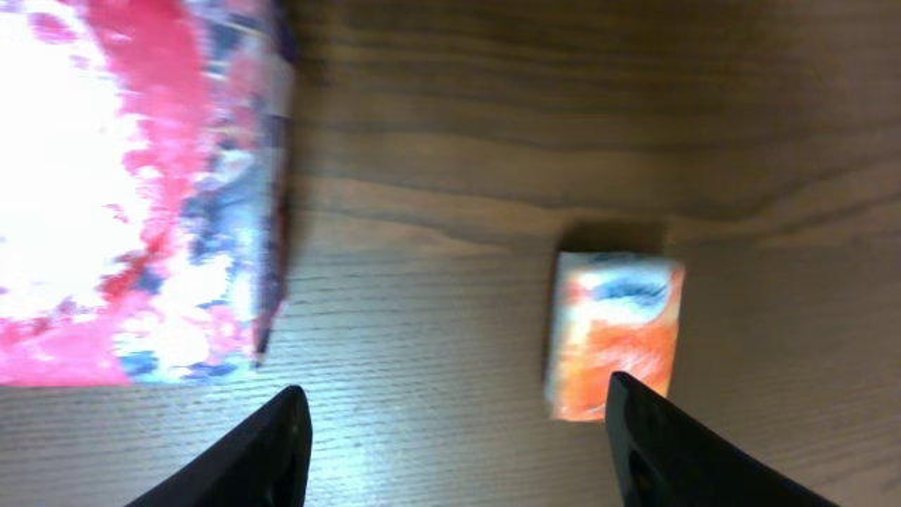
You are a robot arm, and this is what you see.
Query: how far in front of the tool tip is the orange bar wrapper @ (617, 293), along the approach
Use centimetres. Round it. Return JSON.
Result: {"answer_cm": 10}
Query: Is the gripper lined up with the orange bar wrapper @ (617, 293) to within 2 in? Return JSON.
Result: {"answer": false}
